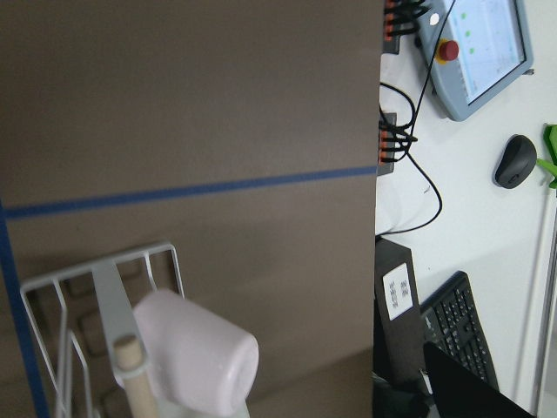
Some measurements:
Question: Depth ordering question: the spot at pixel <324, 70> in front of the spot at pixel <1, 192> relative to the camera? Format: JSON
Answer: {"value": false}

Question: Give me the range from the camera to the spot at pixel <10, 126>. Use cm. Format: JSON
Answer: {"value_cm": 31.5}

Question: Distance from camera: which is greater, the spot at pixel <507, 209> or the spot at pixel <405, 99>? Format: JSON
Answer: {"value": "spot at pixel <507, 209>"}

